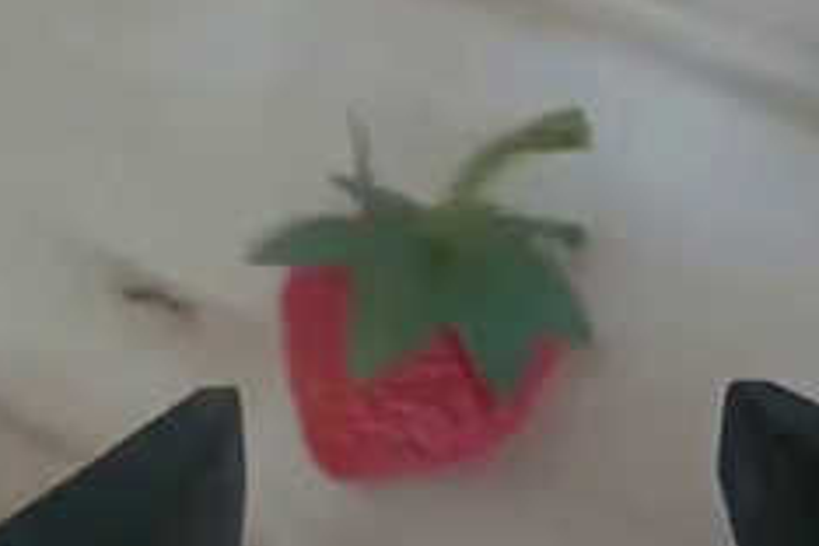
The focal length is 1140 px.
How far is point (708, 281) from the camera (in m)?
0.137
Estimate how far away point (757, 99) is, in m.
0.138
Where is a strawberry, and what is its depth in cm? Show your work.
Position in the image: (432, 316)
Edge pixels: (281, 306), (567, 287)
Apparent span = √((567 − 281)² + (306 − 287)²) = 287 px
Physical span ≈ 3.2 cm
Distance from the camera = focal length × physical span ÷ apparent span = 1140 × 3.2 ÷ 287 = 12.7 cm
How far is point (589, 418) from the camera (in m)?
0.139
